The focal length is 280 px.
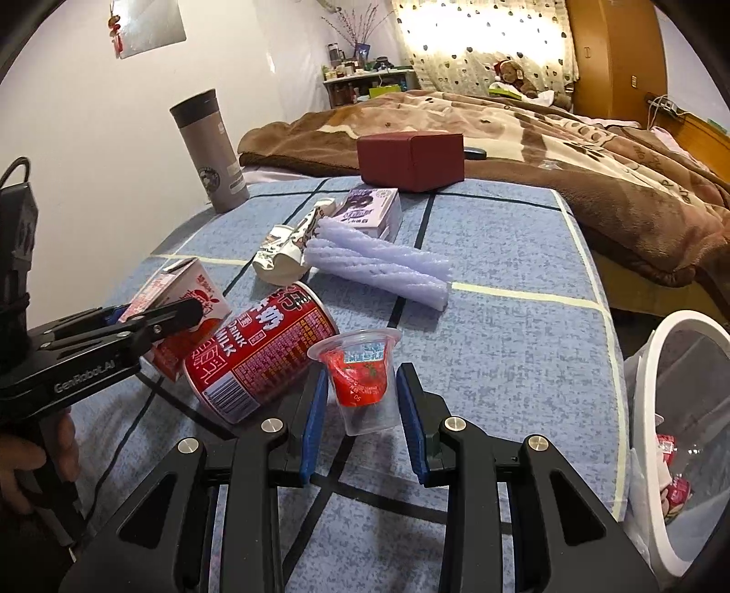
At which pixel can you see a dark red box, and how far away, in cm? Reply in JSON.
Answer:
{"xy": [411, 155], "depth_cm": 26.1}

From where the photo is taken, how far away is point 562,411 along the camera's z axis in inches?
4.60

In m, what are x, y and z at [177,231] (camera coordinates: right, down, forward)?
(-0.299, -0.119, 0.388)

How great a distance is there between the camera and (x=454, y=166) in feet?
0.98

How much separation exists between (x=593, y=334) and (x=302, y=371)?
0.625 ft

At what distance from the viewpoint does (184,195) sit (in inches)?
41.36

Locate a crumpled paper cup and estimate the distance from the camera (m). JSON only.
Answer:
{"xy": [285, 253], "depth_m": 0.203}

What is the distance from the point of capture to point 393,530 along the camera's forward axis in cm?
9.8

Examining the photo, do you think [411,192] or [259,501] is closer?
[259,501]

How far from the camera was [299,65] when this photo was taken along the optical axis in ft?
4.81

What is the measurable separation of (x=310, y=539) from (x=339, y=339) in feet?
0.34

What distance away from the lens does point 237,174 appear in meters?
0.38

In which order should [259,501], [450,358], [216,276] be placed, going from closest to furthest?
[259,501]
[450,358]
[216,276]

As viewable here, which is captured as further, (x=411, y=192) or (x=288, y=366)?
(x=411, y=192)

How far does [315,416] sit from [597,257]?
0.58 meters

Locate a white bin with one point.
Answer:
(675, 438)

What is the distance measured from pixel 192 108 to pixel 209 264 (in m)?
0.23

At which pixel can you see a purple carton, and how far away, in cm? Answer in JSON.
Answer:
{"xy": [365, 212], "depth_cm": 22.5}

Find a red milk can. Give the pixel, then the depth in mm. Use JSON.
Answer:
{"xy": [265, 356], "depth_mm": 133}

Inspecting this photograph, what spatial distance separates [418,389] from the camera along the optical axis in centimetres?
9.6

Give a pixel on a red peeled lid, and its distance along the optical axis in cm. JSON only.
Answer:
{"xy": [363, 379], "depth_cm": 10.8}

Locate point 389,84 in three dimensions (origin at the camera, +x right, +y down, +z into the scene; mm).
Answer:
(252, -1719, 1711)

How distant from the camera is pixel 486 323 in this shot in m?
0.17
